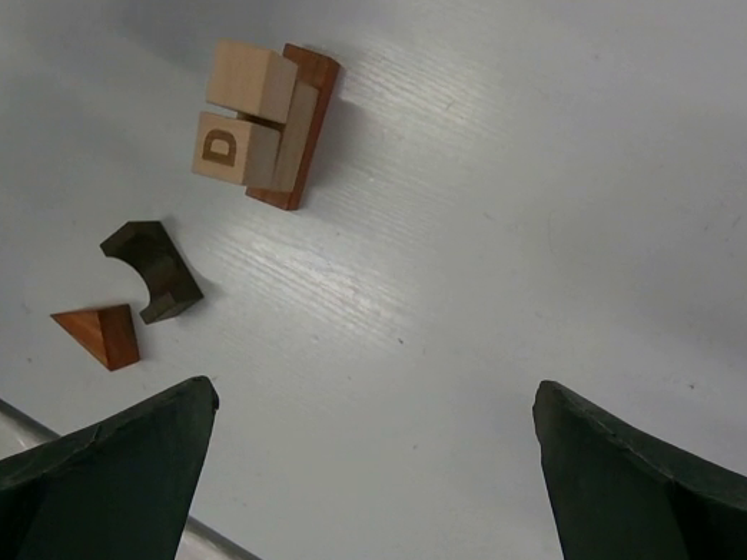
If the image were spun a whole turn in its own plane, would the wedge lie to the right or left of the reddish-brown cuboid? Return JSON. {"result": "left"}
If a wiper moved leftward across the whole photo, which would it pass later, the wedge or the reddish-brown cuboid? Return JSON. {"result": "the wedge"}
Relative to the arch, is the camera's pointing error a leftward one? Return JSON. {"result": "no"}
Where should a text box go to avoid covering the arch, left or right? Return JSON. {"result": "right"}
